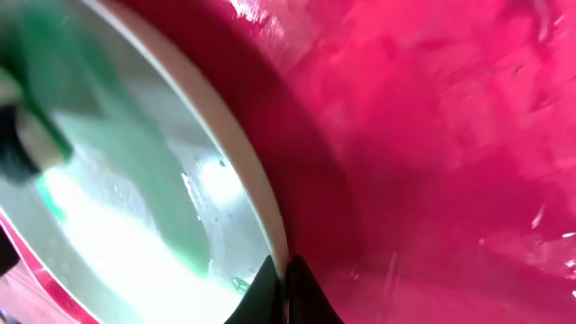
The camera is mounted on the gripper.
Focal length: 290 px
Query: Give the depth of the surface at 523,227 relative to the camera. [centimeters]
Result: Roughly 6.6 cm from the viewpoint.
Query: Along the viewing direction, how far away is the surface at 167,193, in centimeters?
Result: Its depth is about 11.0 cm.
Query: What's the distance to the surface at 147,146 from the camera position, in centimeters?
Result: Roughly 10.3 cm.
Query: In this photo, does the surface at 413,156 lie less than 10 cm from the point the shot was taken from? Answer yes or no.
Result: Yes.
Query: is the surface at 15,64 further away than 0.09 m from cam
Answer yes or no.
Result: Yes.
